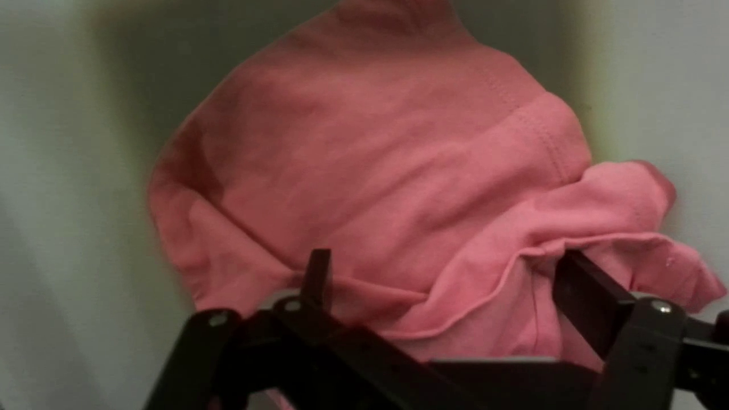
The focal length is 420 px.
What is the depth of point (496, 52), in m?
0.177
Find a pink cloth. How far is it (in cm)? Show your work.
Pixel: (378, 146)
Edge pixels: (184, 123), (656, 230)
Apparent size = sqrt((656 - 184)^2 + (230 - 123)^2) = 484 px
Real size: about 19.0 cm
Distance = focal length * real size / apparent size = 420 * 19.0 / 484 = 16.5 cm
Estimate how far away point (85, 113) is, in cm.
18.8
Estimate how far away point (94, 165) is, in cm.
18.8
